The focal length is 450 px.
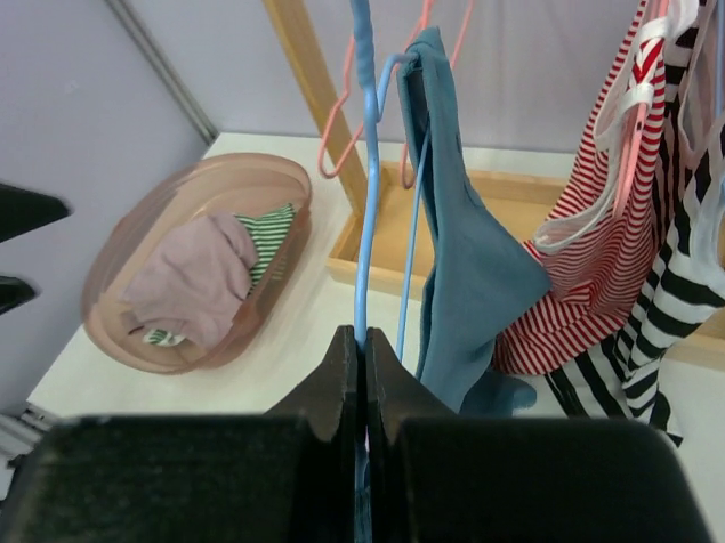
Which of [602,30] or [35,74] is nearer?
[602,30]

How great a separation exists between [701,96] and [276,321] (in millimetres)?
615

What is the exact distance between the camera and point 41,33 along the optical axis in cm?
76.2

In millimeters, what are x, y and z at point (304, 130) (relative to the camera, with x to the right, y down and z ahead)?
(-129, -313, 997)

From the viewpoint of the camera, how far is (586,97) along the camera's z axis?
2.244 ft

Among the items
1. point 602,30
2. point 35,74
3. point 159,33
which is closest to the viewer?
point 602,30

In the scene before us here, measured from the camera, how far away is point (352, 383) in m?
0.09

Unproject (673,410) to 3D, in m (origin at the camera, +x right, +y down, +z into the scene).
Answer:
(0.370, 0.166, 0.521)

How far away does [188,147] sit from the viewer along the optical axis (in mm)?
1088

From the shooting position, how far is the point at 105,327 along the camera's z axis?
716 mm

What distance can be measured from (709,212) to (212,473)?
1.155 ft

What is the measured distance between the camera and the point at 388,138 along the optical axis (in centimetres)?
92.0

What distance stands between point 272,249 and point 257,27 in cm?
40.4

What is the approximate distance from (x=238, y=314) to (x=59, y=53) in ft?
1.94

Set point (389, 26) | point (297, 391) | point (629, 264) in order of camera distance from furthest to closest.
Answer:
point (389, 26) → point (629, 264) → point (297, 391)

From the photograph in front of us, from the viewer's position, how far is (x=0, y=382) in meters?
0.80

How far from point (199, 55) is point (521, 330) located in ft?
2.69

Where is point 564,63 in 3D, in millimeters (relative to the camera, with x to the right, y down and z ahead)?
(297, -307, 652)

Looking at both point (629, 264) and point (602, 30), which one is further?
point (602, 30)

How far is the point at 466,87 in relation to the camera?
74.8 centimetres

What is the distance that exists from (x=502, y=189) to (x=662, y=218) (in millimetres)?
352

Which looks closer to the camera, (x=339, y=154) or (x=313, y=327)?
(x=339, y=154)

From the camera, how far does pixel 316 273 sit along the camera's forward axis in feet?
2.56
